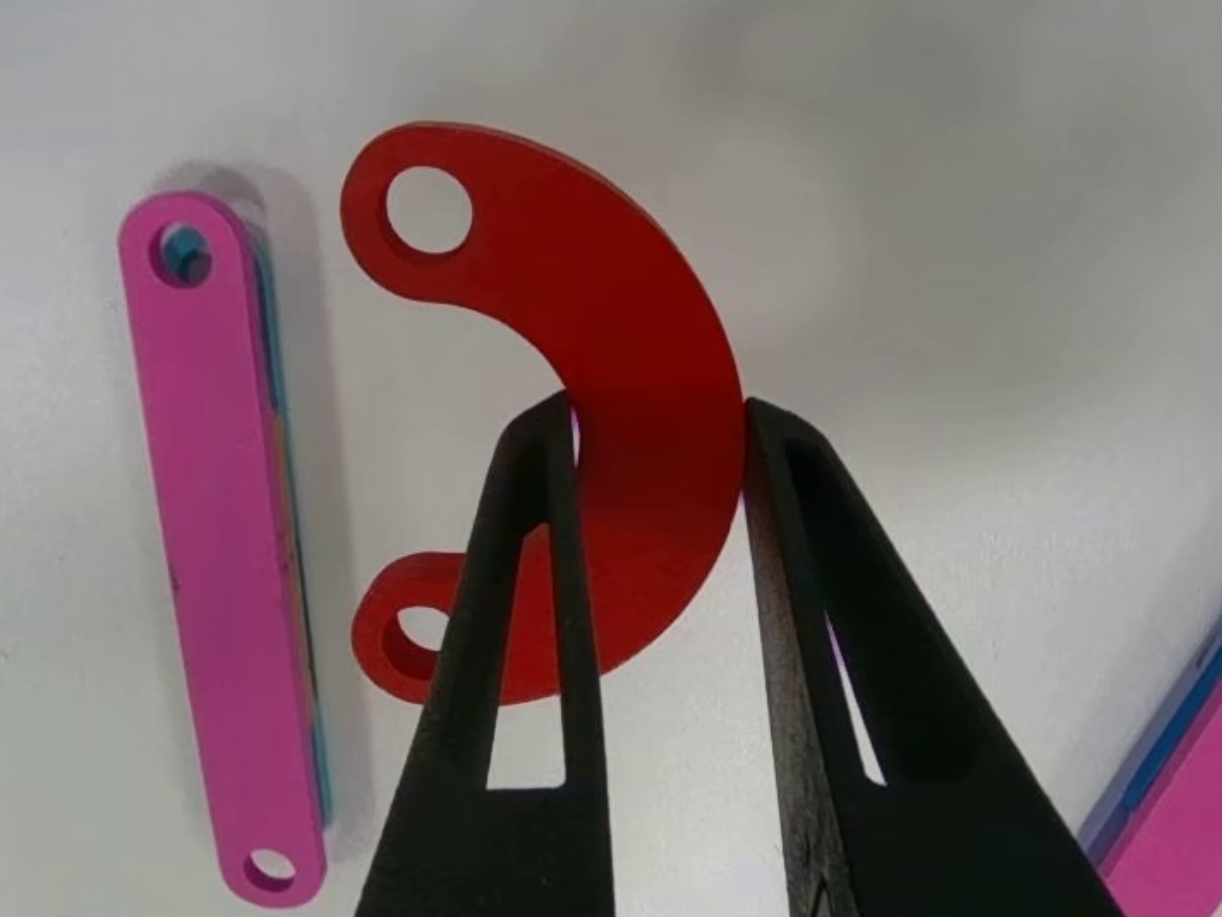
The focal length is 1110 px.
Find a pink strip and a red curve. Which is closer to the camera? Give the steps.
Pink strip: at (227, 541), depth ≈ 18.0 cm
Red curve: at (594, 388), depth ≈ 12.3 cm
Comparison: 12.3 < 18.0
Answer: red curve
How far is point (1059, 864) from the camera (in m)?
0.072
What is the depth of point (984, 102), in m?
0.156
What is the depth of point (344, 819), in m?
0.212
